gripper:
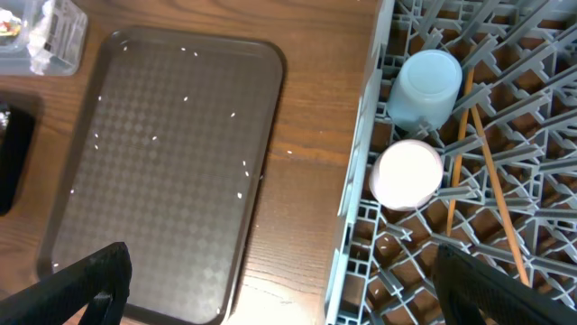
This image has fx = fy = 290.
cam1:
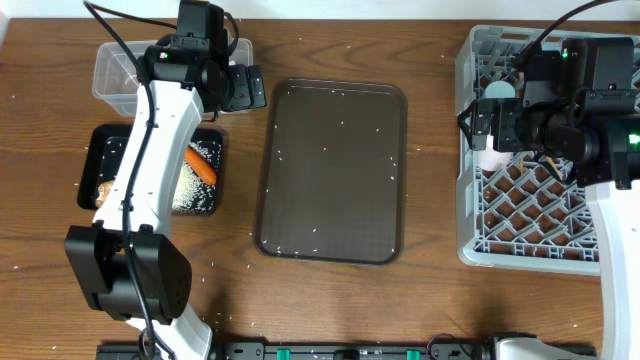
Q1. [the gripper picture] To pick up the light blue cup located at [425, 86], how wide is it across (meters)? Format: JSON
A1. {"answer_m": 0.061}

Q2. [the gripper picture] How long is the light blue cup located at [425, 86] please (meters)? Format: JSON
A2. {"answer_m": 0.093}

